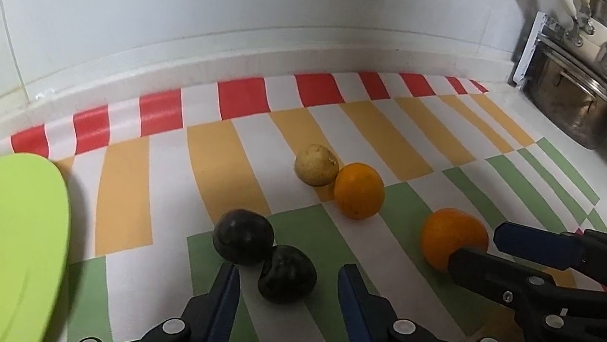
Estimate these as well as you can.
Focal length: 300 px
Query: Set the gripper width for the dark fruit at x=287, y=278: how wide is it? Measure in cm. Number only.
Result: 2.6
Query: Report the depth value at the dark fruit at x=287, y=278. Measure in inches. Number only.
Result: 5.0
